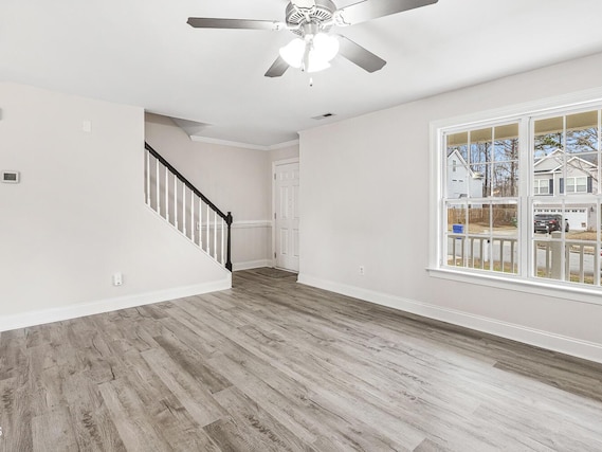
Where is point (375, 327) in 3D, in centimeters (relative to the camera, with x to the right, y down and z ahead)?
(79, 109, 341)

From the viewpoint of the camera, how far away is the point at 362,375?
2.44 metres

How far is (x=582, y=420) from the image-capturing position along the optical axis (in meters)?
1.91

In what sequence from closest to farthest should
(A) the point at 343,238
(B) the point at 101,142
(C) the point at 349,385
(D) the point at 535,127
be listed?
(C) the point at 349,385 < (D) the point at 535,127 < (B) the point at 101,142 < (A) the point at 343,238

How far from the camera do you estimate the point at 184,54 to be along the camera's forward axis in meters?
2.66

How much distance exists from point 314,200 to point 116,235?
9.18 feet

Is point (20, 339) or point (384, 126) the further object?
point (384, 126)

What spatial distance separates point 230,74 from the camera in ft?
9.99

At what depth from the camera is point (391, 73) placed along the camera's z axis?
9.84 feet

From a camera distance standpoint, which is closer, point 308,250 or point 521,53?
point 521,53

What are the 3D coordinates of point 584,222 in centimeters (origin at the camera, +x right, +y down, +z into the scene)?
(253, -3, 281)

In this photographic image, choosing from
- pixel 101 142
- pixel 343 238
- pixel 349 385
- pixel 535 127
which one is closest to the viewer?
pixel 349 385

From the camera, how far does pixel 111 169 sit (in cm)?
395

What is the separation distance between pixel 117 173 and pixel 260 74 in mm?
2261

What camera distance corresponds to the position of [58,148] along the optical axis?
3613 mm

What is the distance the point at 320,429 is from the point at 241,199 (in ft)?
16.8

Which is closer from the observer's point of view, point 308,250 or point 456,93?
point 456,93

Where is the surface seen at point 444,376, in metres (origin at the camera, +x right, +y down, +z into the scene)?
(1.10, 1.15, 2.42)

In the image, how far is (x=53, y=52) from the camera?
266 centimetres

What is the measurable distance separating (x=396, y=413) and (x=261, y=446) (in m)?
0.85

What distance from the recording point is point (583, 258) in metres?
2.88

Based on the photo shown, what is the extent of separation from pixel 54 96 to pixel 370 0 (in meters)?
3.70

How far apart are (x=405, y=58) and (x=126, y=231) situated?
12.1ft
